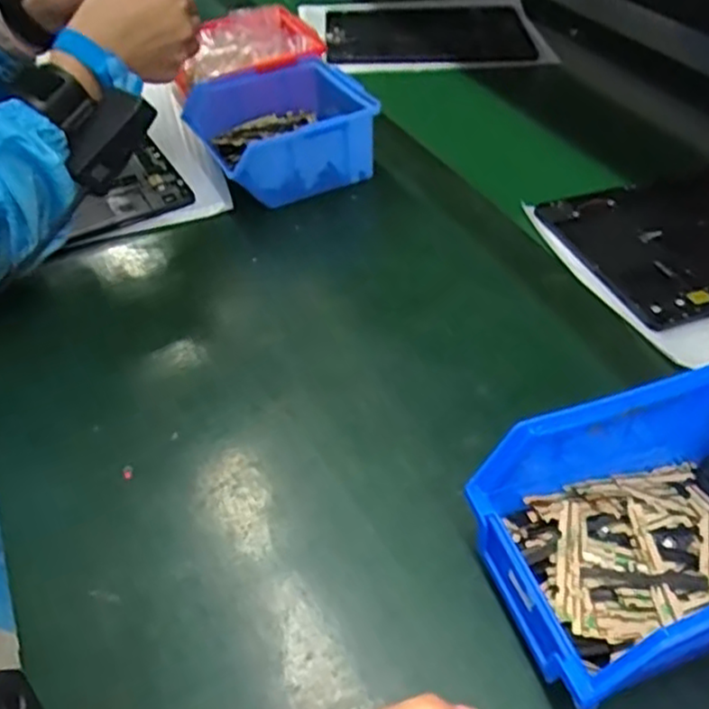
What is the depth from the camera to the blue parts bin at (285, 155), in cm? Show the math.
Edge pixels: (182, 112), (379, 112)
True size across the view ≈ 16.7 cm
Size in pixels = 379 − 182 = 197 px
Focal length ≈ 710 px
Distance = focal length × true size / size in pixels = 710 × 16.7 / 197 = 60.2 cm
